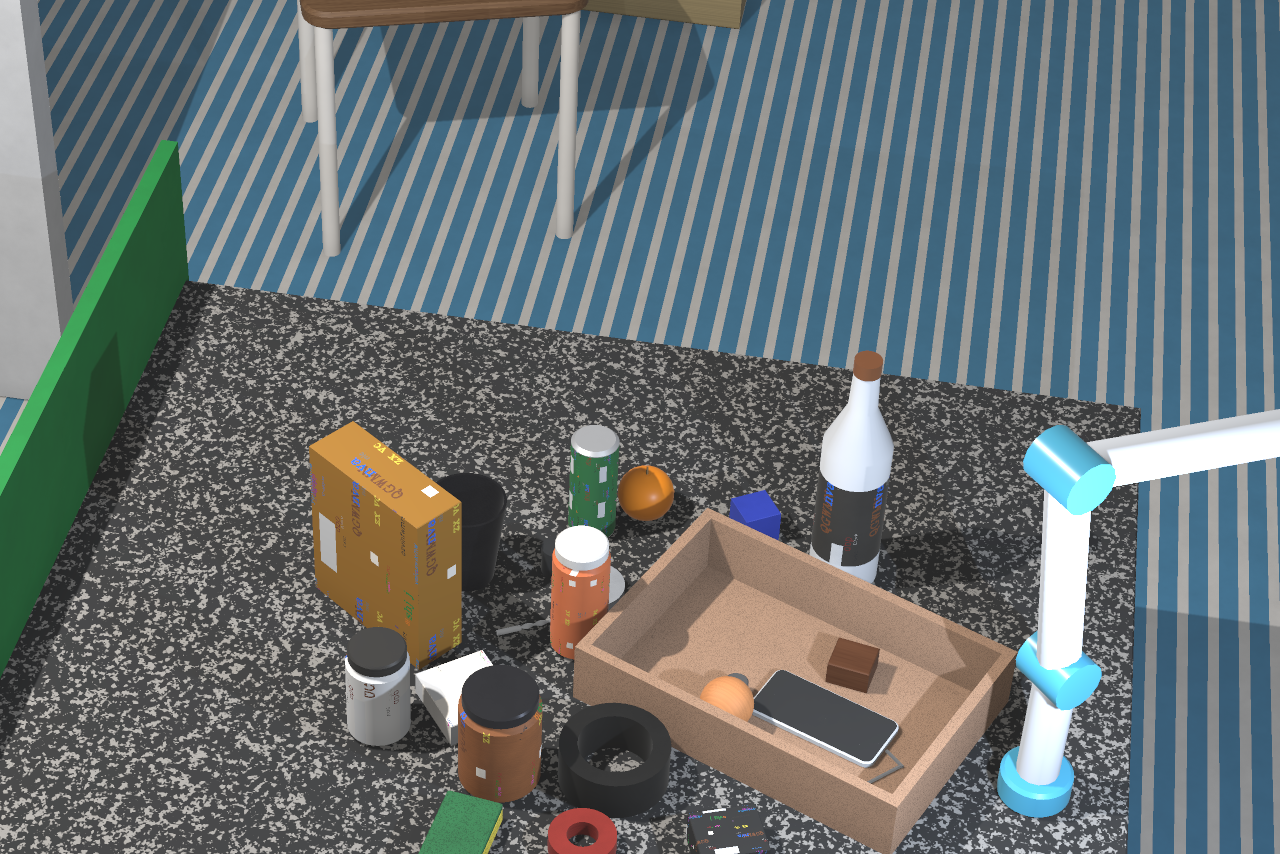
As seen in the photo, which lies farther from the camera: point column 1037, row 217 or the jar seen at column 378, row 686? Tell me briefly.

Point column 1037, row 217 is more distant.

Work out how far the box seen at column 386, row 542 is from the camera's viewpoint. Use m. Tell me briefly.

It's 2.83 m away.

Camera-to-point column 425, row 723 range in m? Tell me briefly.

I'd estimate 2.84 m.

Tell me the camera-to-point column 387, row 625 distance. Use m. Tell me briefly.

About 2.91 m.

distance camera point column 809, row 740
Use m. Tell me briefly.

It's 2.84 m away.

